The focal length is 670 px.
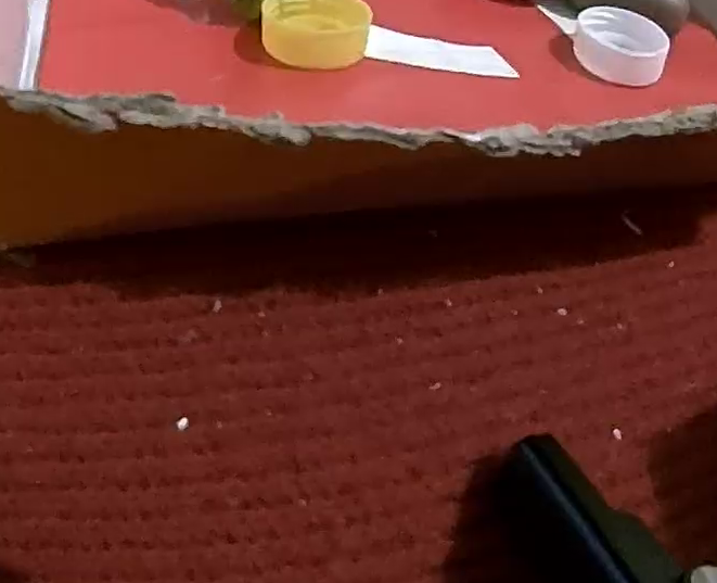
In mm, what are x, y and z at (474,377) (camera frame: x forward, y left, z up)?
(131, -23, -17)

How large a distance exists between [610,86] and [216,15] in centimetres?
12.5

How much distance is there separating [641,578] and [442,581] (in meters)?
0.04

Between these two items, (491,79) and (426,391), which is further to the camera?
(491,79)

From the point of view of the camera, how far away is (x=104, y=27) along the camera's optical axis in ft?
0.58

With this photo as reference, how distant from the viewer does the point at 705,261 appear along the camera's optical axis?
16.3cm

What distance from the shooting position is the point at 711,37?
22.9 cm

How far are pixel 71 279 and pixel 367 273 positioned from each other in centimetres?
6.2

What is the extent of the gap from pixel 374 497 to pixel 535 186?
0.246ft

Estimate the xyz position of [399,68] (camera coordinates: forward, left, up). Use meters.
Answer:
(0.179, -0.013, 0.061)

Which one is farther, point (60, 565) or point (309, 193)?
point (309, 193)

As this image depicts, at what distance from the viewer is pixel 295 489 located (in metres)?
0.11

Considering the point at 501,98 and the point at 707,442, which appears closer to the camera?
the point at 707,442

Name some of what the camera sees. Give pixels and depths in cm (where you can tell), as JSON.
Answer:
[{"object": "white cap", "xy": [622, 45]}, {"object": "torn orange cardboard box", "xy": [332, 178], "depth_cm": 11.7}, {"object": "red mat", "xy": [115, 346], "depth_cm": 12.1}, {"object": "yellow cap", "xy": [316, 28], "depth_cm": 17.1}]

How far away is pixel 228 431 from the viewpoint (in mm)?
115

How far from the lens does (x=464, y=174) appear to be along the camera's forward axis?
124 mm

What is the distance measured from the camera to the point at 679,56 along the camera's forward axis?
0.21 m

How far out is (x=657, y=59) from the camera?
0.19 m
